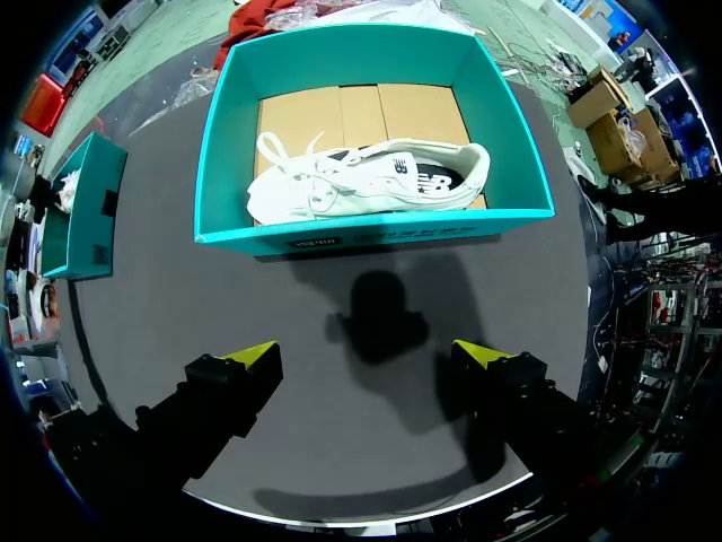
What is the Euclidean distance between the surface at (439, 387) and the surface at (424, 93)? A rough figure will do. The distance from the surface at (439, 387) to the surface at (424, 93) is 493 mm.
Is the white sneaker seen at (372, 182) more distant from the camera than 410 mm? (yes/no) No
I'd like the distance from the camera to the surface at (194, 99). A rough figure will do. The camera is separated from the surface at (194, 99) by 337 mm.
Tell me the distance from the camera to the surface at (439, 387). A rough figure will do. The range from the camera to the surface at (439, 387) is 315 mm.
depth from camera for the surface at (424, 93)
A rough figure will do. In camera coordinates, the surface at (424, 93) has a depth of 344 mm.
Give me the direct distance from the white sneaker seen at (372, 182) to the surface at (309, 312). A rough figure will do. The white sneaker seen at (372, 182) and the surface at (309, 312) are 193 mm apart.
